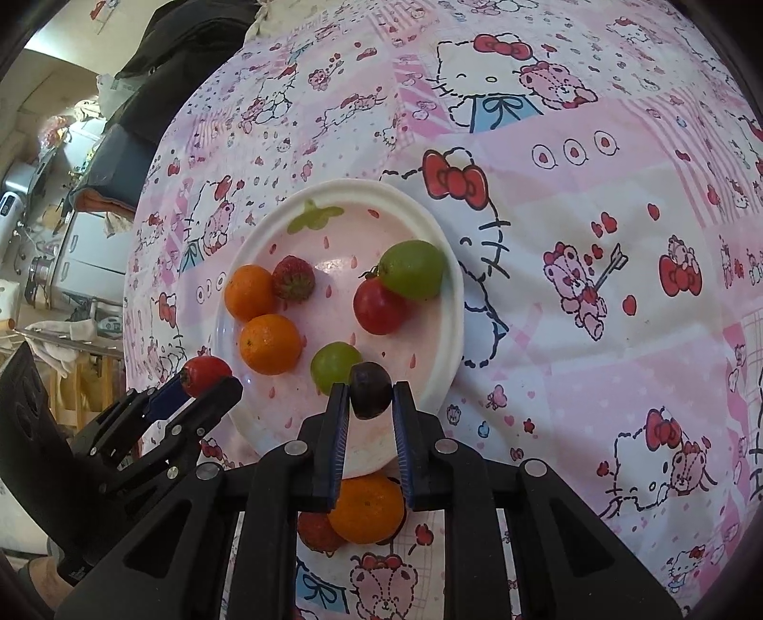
Comparing the dark fruit at <369, 379> and the strawberry at <292, 274>, the physically smaller object is the dark fruit.
In the camera's frame, moving the dark fruit at <369, 379> to where the strawberry at <292, 274> is takes 5 cm to the left, 5 cm up and 8 cm forward.
the dark fruit at <369, 379> is the destination; in depth from the camera, the plate at <343, 242> goes closer
Toward the dark fruit at <369, 379>, the plate at <343, 242> must move in the image in this vertical direction: down.
